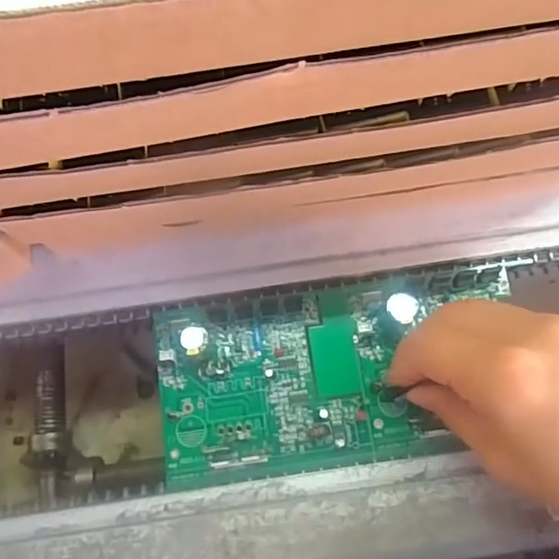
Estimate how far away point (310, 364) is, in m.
0.28
